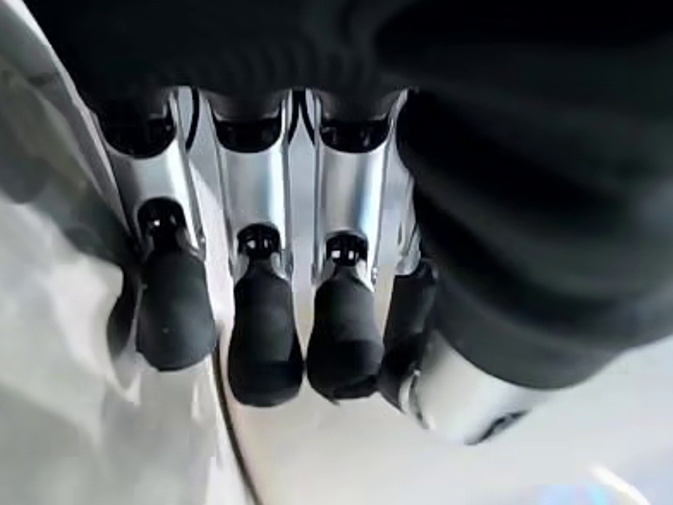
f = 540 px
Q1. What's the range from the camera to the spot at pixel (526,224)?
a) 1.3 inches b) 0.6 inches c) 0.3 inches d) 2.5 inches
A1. d

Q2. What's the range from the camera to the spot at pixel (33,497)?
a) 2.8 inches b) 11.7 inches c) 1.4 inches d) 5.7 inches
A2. a

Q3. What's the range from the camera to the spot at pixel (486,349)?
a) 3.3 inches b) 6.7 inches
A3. a

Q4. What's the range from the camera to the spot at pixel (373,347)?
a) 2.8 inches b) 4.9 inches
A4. b

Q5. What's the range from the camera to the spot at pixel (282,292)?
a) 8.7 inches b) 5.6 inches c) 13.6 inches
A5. b

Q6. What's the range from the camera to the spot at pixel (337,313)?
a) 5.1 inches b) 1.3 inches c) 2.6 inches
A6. a

